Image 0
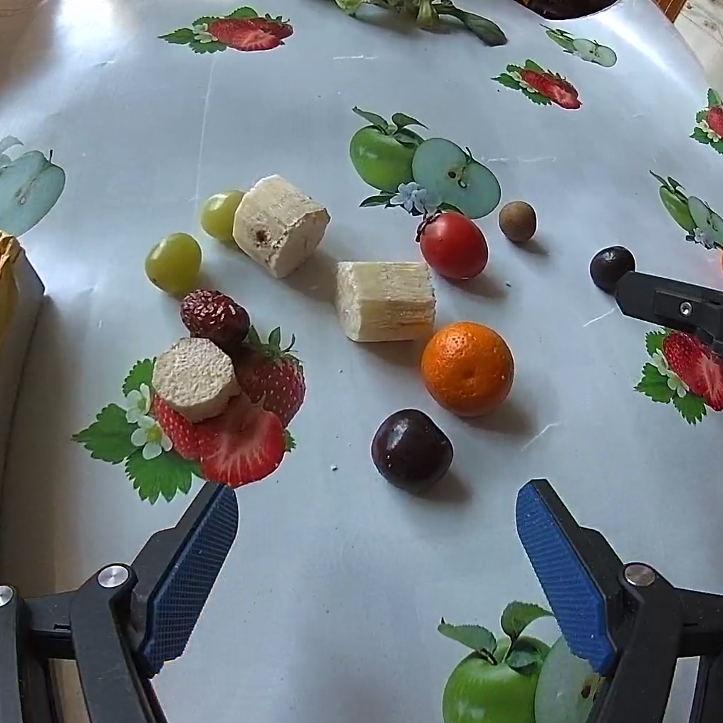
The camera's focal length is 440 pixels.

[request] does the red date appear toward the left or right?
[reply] Left.
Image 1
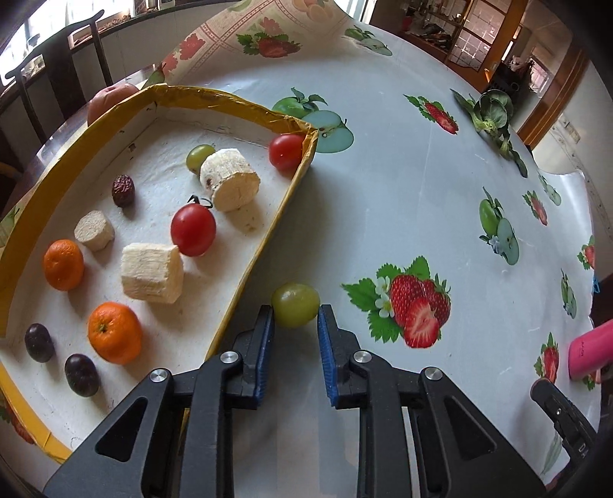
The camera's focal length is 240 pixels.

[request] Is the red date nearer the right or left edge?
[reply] Left.
